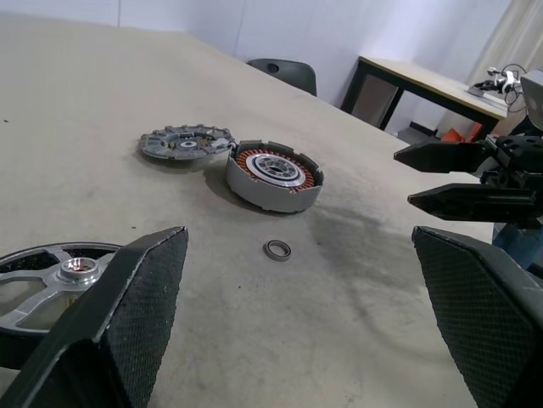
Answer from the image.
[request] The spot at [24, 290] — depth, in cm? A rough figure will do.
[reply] Roughly 15 cm.
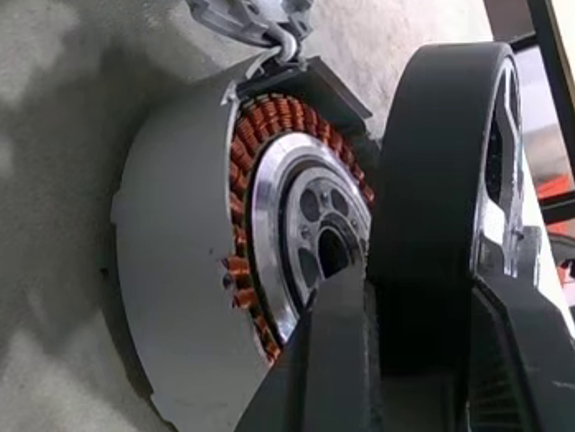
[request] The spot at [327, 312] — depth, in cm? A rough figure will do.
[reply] Roughly 8 cm.
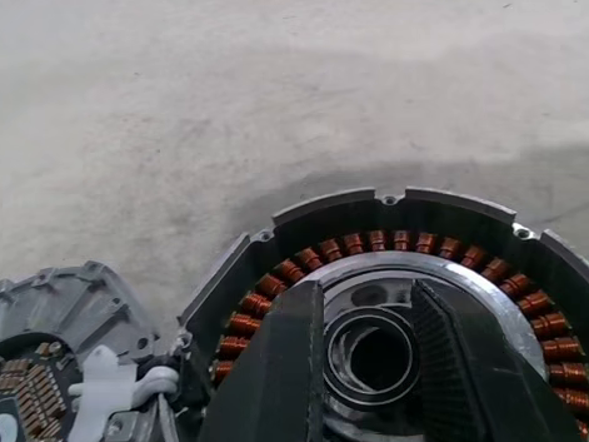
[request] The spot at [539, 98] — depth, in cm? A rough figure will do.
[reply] Roughly 20 cm.
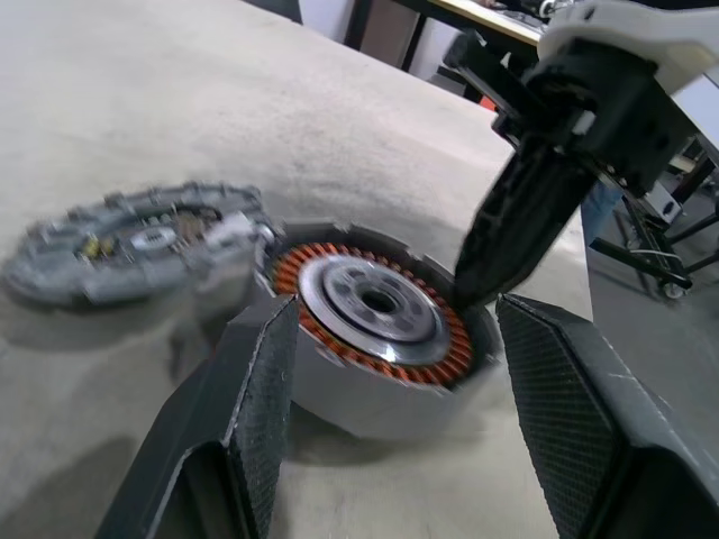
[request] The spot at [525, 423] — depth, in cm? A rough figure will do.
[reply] Roughly 9 cm.
